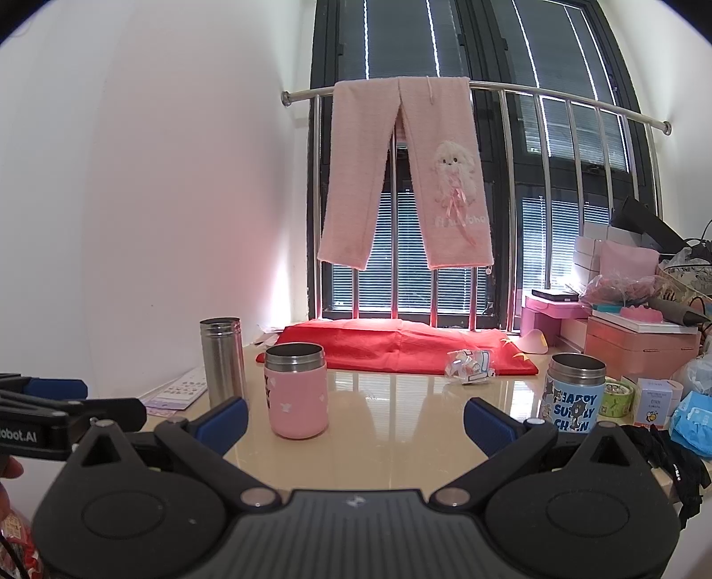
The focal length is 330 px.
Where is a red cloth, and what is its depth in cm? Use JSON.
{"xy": [401, 346], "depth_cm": 82.6}
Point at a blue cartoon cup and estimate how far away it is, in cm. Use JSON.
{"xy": [574, 381], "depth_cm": 31.4}
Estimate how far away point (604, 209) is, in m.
0.901
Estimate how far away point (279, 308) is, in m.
1.162
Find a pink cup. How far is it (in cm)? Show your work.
Location: (295, 369)
Edge pixels: (266, 392), (327, 389)
Size in pixels = √((327 - 266)² + (392 - 389)²) = 61 px
True size ≈ 7.9 cm
Depth = focal length × true size / size in pixels = 330 × 7.9 / 61 = 42.7 cm
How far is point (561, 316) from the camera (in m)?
0.763
